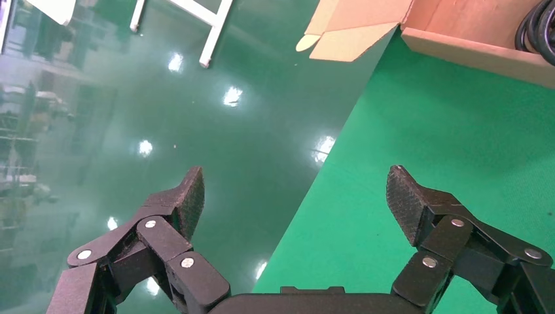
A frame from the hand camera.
what depth is the point at <444, 138> at
Measure in cm. No need to be exact. Spell it out. Answer: Twenty-eight centimetres
How far does the point at <502, 106> lie from the point of view of this shot? Measure in cm. No need to be exact. Spell it out. Answer: Twenty-five centimetres
Determine whether the point at <491, 100> is located at a distance greater than 40 centimetres from the camera. Answer: No
Depth check: is the point at <525, 100> in front of the point at <526, 66> from the camera's point of view? Answer: No
Could you check if the point at <379, 282> is closer to the camera than 20 centimetres? Answer: No
